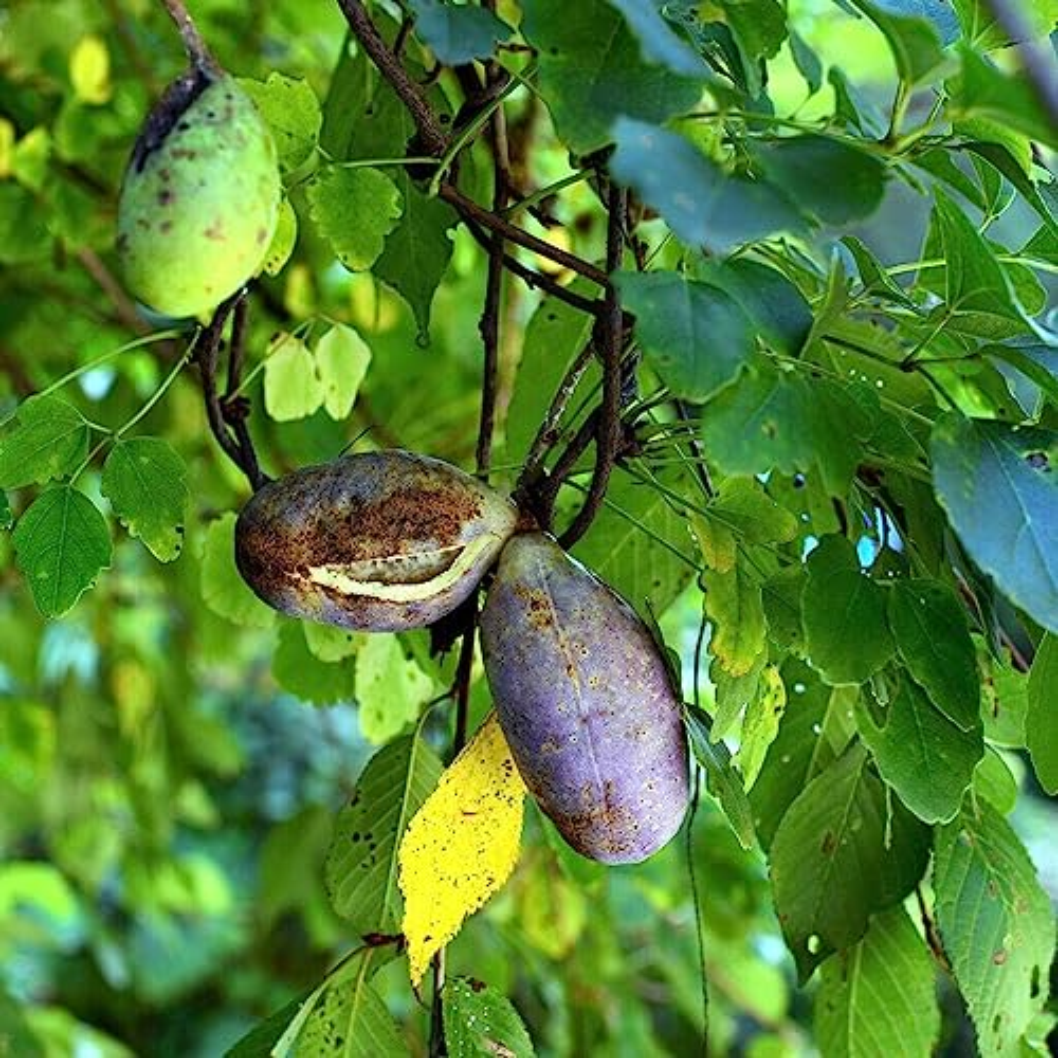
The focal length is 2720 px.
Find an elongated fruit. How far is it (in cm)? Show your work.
Pixel: (582, 703)
Edge pixels: (519, 538), (646, 855)
Size in pixels = √((646 - 519)² + (855 - 538)²) = 341 px
Real size ≈ 9.6 cm
Distance = focal length · real size / size in pixels = 2720 · 9.6 / 341 = 76.6 cm
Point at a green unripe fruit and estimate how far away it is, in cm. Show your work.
Pixel: (197, 197)
Edge pixels: (176, 316), (221, 73)
Size in pixels = √((221 - 176)² + (316 - 73)²) = 247 px
Real size ≈ 6.2 cm
Distance = focal length · real size / size in pixels = 2720 · 6.2 / 247 = 68.3 cm
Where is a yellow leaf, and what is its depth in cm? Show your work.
Pixel: (460, 845)
Edge pixels: (411, 980), (494, 714)
Size in pixels = √((494 - 411)² + (980 - 714)²) = 279 px
Real size ≈ 8.3 cm
Distance = focal length · real size / size in pixels = 2720 · 8.3 / 279 = 80.9 cm
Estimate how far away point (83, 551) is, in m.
0.831
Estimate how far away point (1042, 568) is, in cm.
69.4
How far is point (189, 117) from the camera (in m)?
0.685
